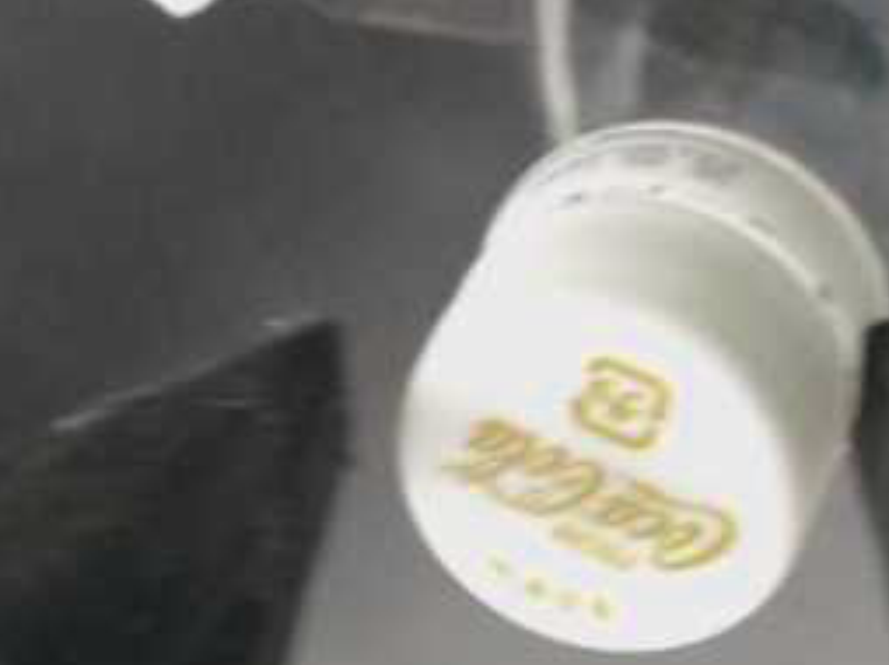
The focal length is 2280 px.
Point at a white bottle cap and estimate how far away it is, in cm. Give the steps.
Location: (631, 407)
Edge pixels: (525, 625), (763, 149)
Apparent size = √((763 − 525)² + (625 − 149)²) = 532 px
True size ≈ 3.8 cm
Depth = focal length × true size / apparent size = 2280 × 3.8 / 532 = 16.3 cm
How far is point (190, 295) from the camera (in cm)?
41.7
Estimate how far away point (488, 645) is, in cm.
43.6
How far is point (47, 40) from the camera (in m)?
0.399
